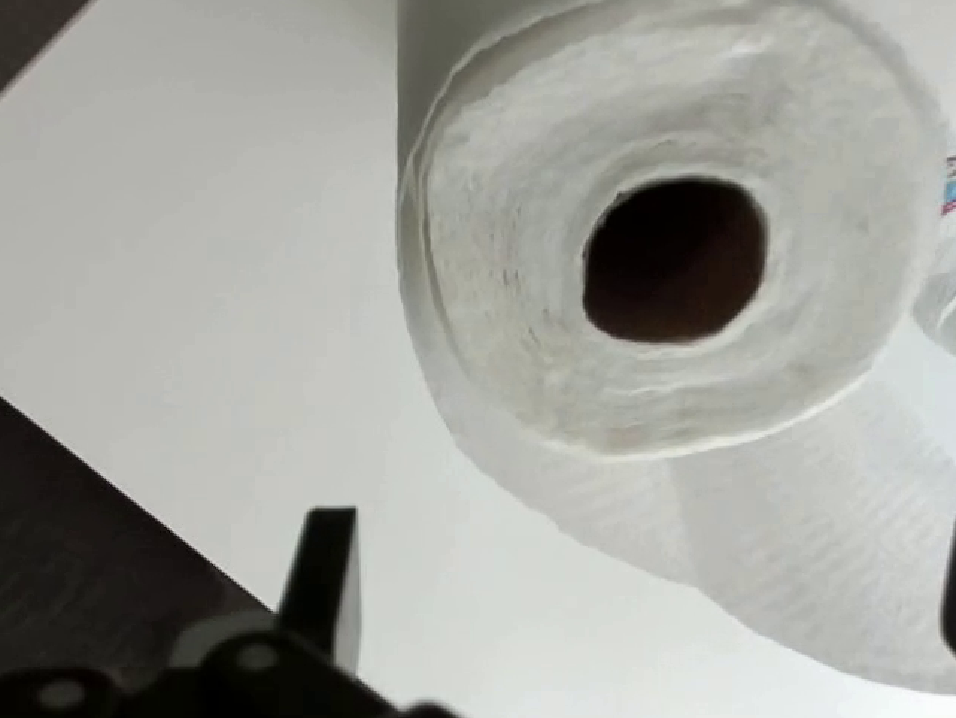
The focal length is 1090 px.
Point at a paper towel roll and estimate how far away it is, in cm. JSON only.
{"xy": [674, 127], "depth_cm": 24.1}
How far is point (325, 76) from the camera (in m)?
0.518
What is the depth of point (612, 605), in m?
0.714
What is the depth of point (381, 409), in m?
0.621
